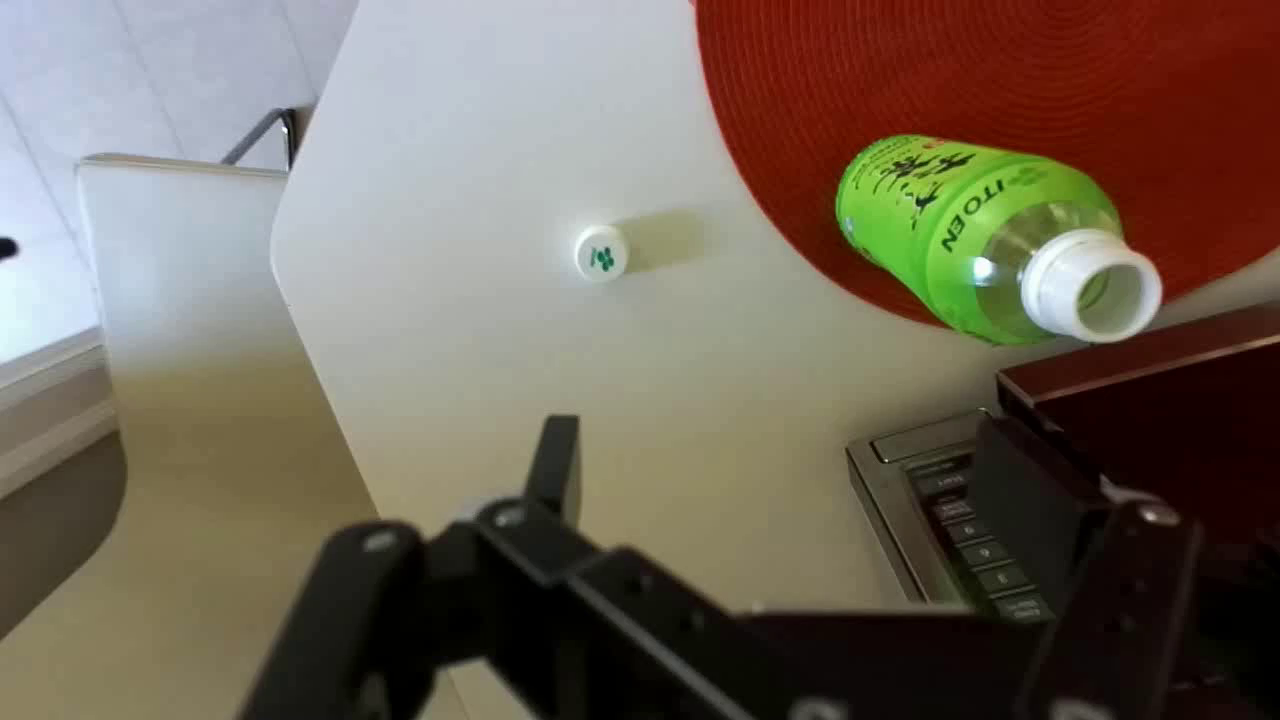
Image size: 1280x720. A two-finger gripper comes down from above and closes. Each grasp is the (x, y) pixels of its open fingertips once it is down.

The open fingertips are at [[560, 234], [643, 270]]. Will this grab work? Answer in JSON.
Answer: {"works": true}

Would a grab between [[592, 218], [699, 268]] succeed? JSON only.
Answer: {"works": false, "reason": "slips"}

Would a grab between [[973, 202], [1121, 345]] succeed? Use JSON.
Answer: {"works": true}

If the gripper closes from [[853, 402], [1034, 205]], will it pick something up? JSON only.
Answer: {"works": false, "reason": "slips"}

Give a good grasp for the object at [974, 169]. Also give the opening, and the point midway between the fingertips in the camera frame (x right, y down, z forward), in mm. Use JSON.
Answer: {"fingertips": [[968, 373], [1151, 157]], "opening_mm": 82, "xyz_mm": [130, -28, 232]}

